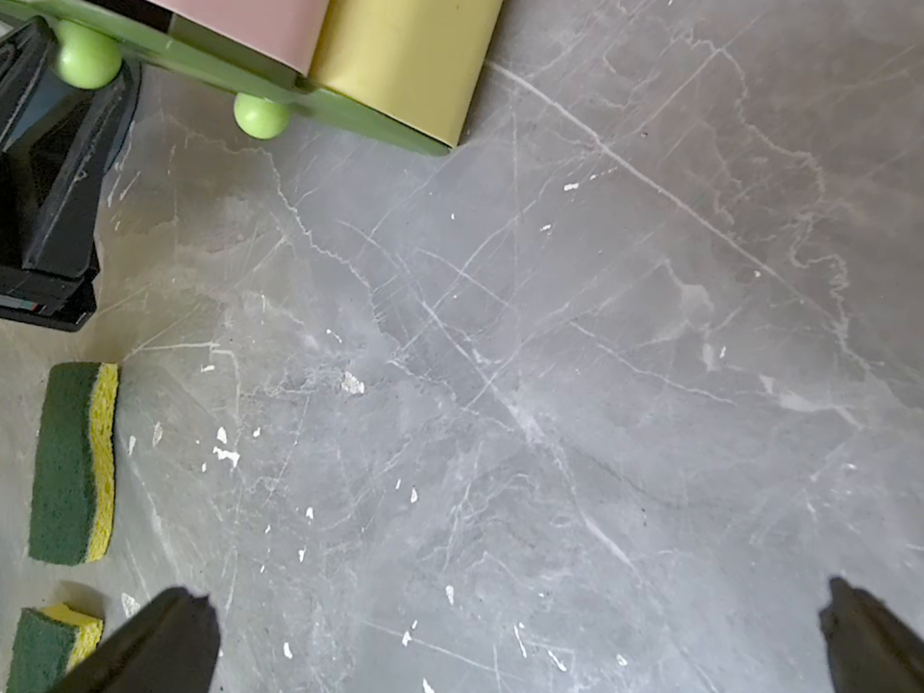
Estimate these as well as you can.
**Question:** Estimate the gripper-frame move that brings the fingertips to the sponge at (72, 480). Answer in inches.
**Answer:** 10.2 inches left; 7.8 inches down; 8.8 inches forward.

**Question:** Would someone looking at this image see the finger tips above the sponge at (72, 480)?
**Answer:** No.

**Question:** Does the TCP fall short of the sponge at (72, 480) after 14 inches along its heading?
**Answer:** No.

